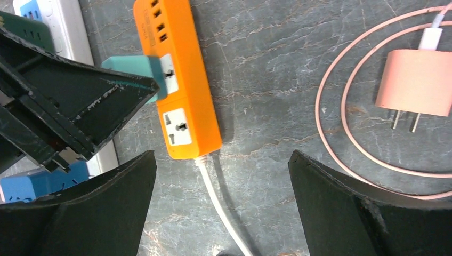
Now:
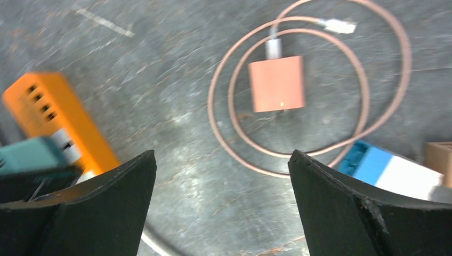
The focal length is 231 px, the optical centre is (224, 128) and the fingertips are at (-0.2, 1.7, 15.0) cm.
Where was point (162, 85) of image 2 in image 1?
[273, 53]
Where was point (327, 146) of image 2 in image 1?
[448, 172]
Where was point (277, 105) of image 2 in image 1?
[415, 107]
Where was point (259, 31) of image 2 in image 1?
[415, 15]
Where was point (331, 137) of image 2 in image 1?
out of view
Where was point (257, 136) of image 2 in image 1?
[363, 136]
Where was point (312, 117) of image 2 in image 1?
[442, 133]
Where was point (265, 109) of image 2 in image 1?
[395, 106]
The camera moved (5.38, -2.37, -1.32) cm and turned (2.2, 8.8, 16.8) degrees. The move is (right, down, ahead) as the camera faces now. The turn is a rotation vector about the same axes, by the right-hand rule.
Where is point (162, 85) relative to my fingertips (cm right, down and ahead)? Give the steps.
In image 1: (273, 53)
Lens distortion: small
With the camera's turn undone = (273, 53) rotated by (-2.2, -8.8, -16.8) degrees = (215, 58)
Shift in x = 215 - 162 = 53 px
Pixels from centre = 215 - 224 = -9 px
Depth = (focal length * move right - pixels from centre * move ahead) / shift = (231 * 5.38 - (-9) * (-1.32)) / 53 = (1242.78 - 11.88) / 53 = 1230.9 / 53 = 23.2 cm
Right of the camera = (x - centre x) * depth / focal length = (162 - 224) * 23.2 / 231 = -6.2 cm
Down from the camera = (y - centre y) * depth / focal length = (85 - 128) * 23.2 / 231 = -4.3 cm
Offset = (right, down, depth) - fingertips = (-6.2, -4.3, 23.2) - (-0.2, 1.7, 15.0) = (-6.0, -6.0, 8.2) cm
Between the fingers? no
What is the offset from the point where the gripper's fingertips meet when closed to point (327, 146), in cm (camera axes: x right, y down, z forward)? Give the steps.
In image 1: (448, 172)
Lens distortion: small
With the camera's turn undone = (448, 172) rotated by (-2.2, -8.8, -16.8) degrees = (392, 121)
Shift in x = 392 - 327 = 65 px
Pixels from centre = 392 - 224 = 168 px
Depth = (focal length * move right - pixels from centre * move ahead) / shift = (231 * 5.38 - 168 * (-1.32)) / 65 = (1242.78 - (-221.76)) / 65 = 1464.54 / 65 = 22.5 cm
Right of the camera = (x - centre x) * depth / focal length = (327 - 224) * 22.5 / 231 = 10.0 cm
Down from the camera = (y - centre y) * depth / focal length = (146 - 128) * 22.5 / 231 = 1.8 cm
Offset = (right, down, depth) - fingertips = (10.0, 1.8, 22.5) - (-0.2, 1.7, 15.0) = (10.2, 0.1, 7.5) cm
Between the fingers? no
